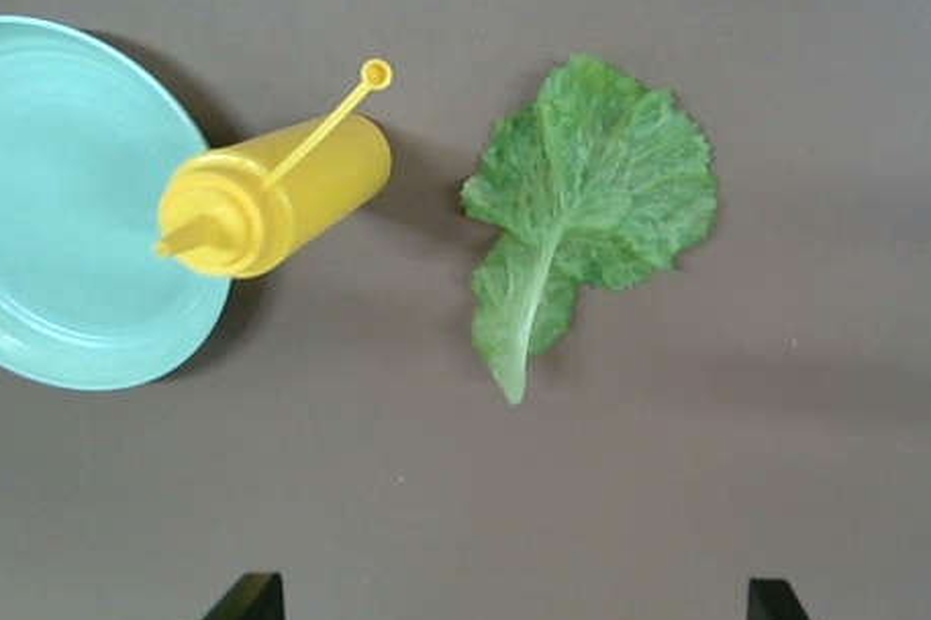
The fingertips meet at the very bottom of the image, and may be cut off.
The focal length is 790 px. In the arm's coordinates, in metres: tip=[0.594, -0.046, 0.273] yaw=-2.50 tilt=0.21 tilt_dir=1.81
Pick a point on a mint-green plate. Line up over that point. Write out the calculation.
Mint-green plate: at (50, 141)
Spot straight below the gripper: (590, 268)
Offset right in the image ≈ -0.287 m
Offset up in the image ≈ 0.068 m
Image right, in the arm's axes = (cos(yaw), sin(yaw)) = (cos(-2.50), sin(-2.50)) = (-0.801, -0.598)
Image up, in the arm's axes = (-sin(yaw), cos(yaw)) = (0.598, -0.801)
Move = offset right × image right + offset up × image up = -0.287 × (-0.801, -0.598) + 0.068 × (0.598, -0.801) = (0.271, 0.117) m
Goal = tip + move = (0.594, -0.046) + (0.271, 0.117) = (0.865, 0.071) m
Distance to move = √(0.271² + 0.117²) = 0.295 m
Lined up to begin with (within 0.02 m)? 0.295 ≥ 0.02, so no
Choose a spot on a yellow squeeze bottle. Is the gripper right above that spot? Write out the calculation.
Yellow squeeze bottle: at (250, 202)
Spot straight below the gripper: (590, 268)
Offset right in the image ≈ -0.108 m
Offset up in the image ≈ 0.061 m
Image right, in the arm's axes = (cos(yaw), sin(yaw)) = (cos(-2.50), sin(-2.50)) = (-0.801, -0.598)
Image up, in the arm's axes = (-sin(yaw), cos(yaw)) = (0.598, -0.801)
Move = offset right × image right + offset up × image up = -0.108 × (-0.801, -0.598) + 0.061 × (0.598, -0.801) = (0.123, 0.016) m
Goal = tip + move = (0.594, -0.046) + (0.123, 0.016) = (0.717, -0.030) m
Distance to move = √(0.123² + 0.016²) = 0.124 m
Lined up (within 0.02 m)? 0.124 ≥ 0.02, so no
